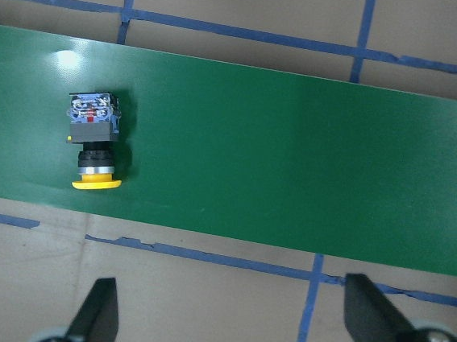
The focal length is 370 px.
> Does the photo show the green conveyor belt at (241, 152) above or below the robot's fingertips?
above
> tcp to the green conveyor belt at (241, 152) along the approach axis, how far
~17.1 centimetres
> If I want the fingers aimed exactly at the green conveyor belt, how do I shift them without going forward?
2.2 centimetres right, 3.8 centimetres up
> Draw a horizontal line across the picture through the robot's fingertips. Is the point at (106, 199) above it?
yes
